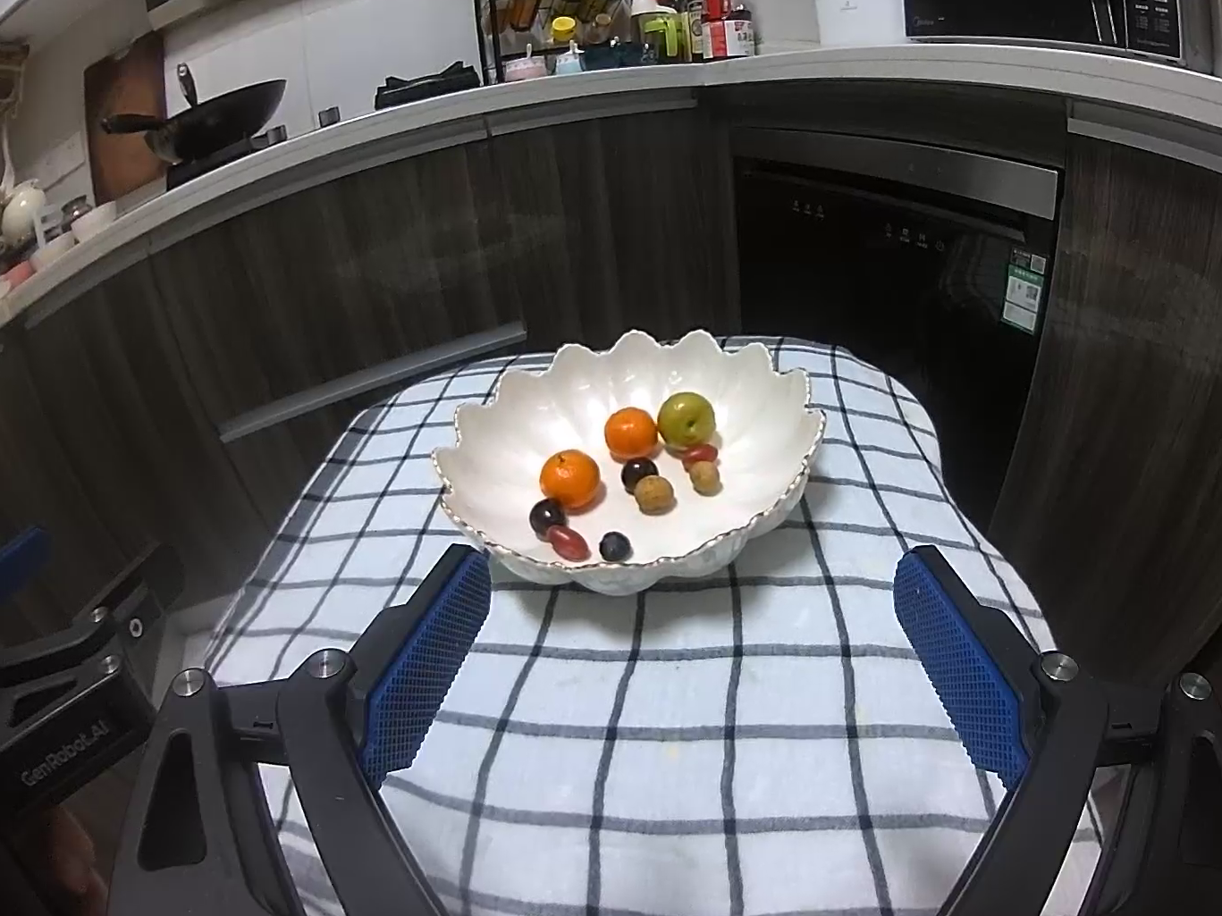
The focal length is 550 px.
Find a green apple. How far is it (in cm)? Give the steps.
Position in the image: (686, 418)
Edges: (657, 426), (713, 412)
Size in the image = sqrt((713 - 657)^2 + (426 - 412)^2) = 58 px
Actual size ≈ 4.6 cm
Distance = focal length * actual size / size in the image = 550 * 4.6 / 58 = 43.6 cm
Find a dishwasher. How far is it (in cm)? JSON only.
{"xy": [914, 257], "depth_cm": 61.7}
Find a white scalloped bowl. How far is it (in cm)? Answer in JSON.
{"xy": [537, 415], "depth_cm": 47.1}
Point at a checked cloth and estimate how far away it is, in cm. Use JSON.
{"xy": [736, 750], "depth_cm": 23.3}
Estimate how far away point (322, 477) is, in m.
0.439
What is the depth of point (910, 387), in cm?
70.3
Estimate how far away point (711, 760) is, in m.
0.229
